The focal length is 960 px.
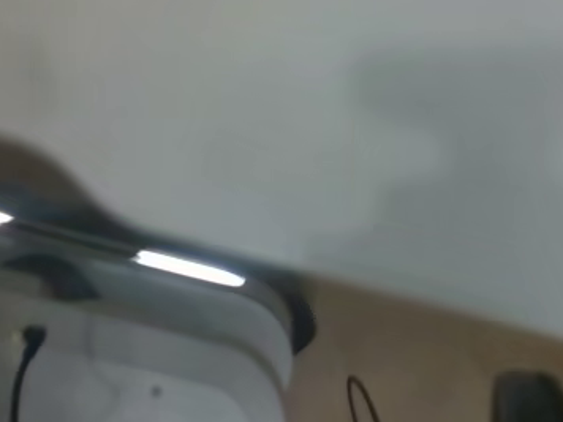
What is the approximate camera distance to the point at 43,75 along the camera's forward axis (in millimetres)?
422

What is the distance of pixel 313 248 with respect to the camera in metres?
0.43

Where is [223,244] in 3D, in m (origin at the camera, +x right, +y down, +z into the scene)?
(-0.026, 0.015, 0.430)

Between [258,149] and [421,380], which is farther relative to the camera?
[421,380]

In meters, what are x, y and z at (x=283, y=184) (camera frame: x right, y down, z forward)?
(0.001, -0.012, 0.425)

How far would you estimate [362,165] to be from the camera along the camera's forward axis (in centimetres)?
42.3

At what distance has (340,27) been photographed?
1.360 ft

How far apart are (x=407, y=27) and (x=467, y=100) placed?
4.1cm

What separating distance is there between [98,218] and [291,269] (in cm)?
9.0

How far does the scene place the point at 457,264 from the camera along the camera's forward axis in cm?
42.8

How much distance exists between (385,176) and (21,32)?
6.66 inches

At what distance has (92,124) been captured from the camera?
0.42m

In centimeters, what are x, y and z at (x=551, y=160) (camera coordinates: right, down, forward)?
(11.8, -2.2, 42.0)

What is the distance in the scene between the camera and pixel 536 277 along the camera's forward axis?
428 mm

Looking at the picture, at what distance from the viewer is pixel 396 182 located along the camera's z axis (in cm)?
42.3

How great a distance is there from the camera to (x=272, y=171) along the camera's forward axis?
425mm

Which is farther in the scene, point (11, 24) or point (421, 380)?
point (421, 380)

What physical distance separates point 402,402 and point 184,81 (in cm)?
96.7

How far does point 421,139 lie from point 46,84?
165 millimetres

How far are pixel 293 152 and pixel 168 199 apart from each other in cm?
5.9
